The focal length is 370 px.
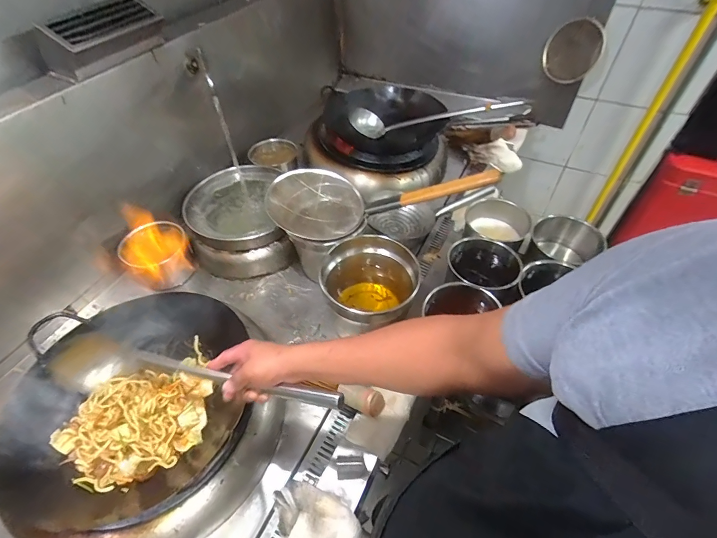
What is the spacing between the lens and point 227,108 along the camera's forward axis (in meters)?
1.291

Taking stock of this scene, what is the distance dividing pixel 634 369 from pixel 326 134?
120.0cm

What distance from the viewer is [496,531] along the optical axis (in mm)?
240

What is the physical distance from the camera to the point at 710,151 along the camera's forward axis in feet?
4.535

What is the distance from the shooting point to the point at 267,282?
3.567 feet

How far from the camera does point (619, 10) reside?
1051 mm

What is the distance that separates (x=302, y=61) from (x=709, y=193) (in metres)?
1.675

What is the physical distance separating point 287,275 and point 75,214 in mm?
571

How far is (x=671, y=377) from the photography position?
192mm

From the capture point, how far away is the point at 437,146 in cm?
136.7

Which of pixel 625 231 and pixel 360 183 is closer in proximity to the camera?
pixel 360 183

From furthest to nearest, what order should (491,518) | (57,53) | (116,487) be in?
(57,53) > (116,487) > (491,518)

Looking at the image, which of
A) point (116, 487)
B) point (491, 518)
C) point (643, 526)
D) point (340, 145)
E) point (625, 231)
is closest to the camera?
point (643, 526)

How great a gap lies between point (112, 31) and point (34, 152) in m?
0.332

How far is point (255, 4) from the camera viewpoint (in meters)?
1.255

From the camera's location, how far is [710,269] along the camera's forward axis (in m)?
0.211

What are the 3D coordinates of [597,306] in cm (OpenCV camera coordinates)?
(16.2, 2.5, 24.9)

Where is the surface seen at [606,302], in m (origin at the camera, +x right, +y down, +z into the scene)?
(0.165, 0.022, 0.246)

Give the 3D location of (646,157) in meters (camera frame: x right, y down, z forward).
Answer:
(1.079, -0.416, 1.381)

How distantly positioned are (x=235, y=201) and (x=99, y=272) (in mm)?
429

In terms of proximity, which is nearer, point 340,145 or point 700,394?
point 700,394

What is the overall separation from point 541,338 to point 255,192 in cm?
99.8

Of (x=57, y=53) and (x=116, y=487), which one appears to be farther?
(x=57, y=53)
